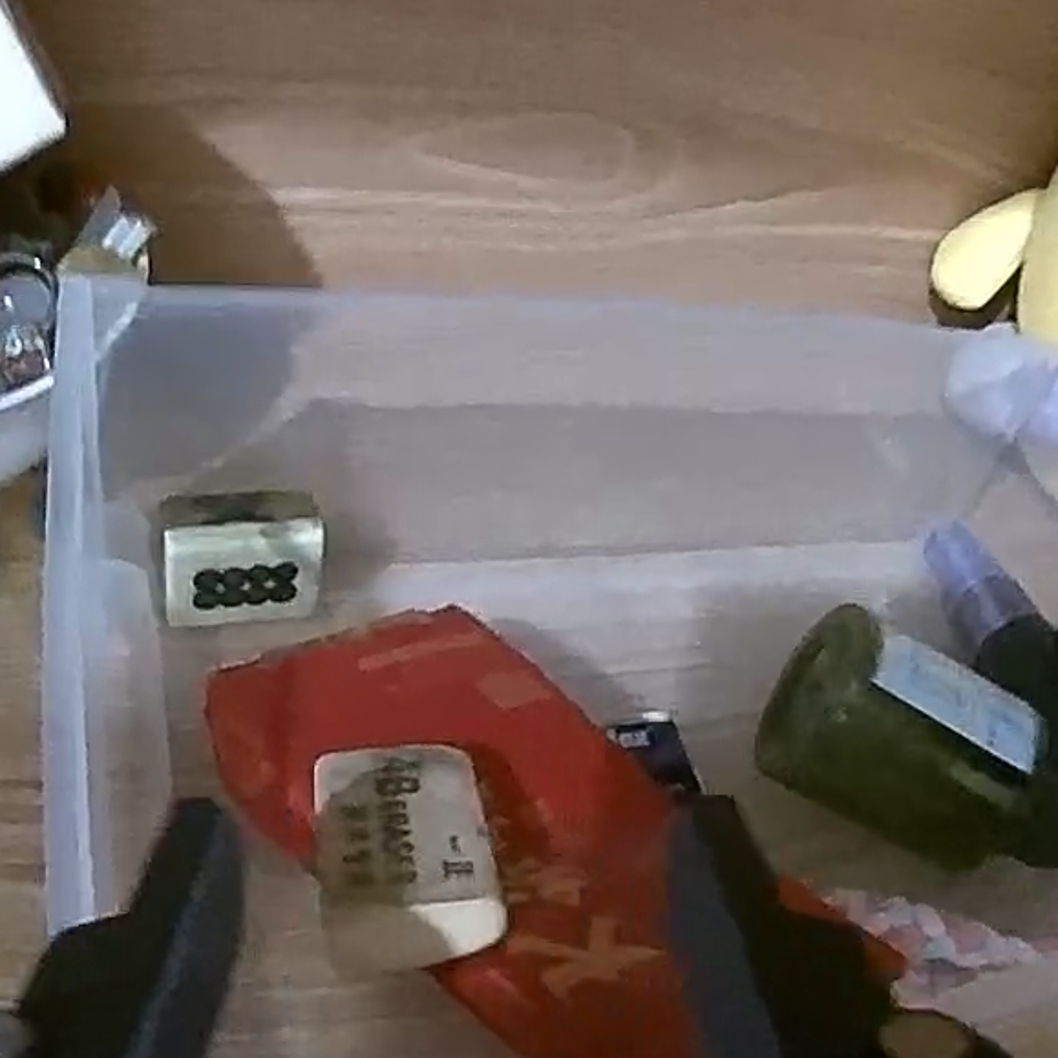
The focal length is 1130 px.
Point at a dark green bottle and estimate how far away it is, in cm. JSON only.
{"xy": [899, 735], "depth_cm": 20.7}
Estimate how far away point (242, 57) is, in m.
0.272
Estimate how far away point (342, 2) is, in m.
0.268
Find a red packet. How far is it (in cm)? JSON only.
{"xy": [550, 843], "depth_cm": 16.8}
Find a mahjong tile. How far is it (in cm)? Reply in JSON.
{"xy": [240, 550], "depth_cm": 23.0}
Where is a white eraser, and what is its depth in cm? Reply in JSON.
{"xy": [404, 850], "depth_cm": 14.6}
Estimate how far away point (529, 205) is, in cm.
32.8
